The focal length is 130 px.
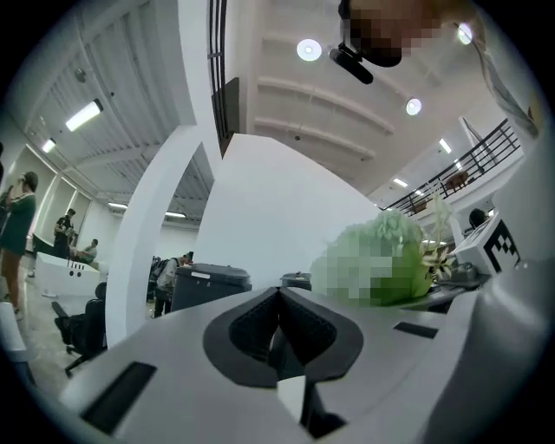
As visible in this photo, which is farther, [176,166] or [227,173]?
[227,173]

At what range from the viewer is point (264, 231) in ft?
5.586

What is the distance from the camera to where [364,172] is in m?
5.423

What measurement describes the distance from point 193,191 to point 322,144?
497.6cm

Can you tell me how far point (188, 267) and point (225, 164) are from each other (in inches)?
70.75

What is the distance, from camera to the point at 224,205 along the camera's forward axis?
1743 mm

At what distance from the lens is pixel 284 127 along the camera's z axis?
4.199 metres

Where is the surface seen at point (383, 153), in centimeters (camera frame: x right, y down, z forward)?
(459.6, -303.0, 429.8)

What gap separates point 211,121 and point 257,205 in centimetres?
126.2

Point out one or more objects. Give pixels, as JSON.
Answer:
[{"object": "flowers", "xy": [408, 238]}]

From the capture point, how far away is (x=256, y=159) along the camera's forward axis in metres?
2.132

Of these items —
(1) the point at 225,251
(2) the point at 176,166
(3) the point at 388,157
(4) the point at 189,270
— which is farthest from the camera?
(3) the point at 388,157

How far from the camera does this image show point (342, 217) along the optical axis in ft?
6.651

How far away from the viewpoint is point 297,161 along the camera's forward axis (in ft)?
7.519

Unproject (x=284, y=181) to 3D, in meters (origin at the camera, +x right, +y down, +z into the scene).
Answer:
(0.133, -0.675, 2.053)

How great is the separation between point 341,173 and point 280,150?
489.9 cm

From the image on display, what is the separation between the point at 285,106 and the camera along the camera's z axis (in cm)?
358.9

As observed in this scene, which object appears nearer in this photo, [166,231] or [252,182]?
[252,182]
